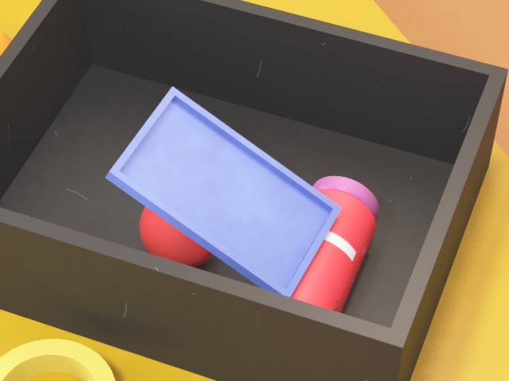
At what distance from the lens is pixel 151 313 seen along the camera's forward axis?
1.026 metres

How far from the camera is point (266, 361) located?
3.327 feet

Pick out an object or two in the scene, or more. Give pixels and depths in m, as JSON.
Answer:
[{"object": "tray", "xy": [225, 194], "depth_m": 1.046}]

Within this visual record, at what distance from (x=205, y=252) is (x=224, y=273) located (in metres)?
0.039

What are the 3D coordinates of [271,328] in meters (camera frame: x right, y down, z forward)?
(0.012, 0.100, 0.980)

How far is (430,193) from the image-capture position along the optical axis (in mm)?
1187

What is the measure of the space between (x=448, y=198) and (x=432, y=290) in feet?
0.232

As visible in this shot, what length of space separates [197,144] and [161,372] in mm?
183

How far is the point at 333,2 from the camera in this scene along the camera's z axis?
135.8cm

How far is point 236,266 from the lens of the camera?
3.340ft

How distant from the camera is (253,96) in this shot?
4.074ft

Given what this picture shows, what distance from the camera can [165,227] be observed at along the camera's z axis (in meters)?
1.084

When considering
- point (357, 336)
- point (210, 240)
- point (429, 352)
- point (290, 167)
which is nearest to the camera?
point (357, 336)

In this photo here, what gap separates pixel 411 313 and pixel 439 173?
271mm

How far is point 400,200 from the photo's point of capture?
1.181 m

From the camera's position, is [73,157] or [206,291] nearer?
[206,291]

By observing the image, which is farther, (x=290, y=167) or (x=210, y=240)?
(x=290, y=167)

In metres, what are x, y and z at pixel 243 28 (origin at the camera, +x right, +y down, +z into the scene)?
(-0.009, -0.142, 1.184)
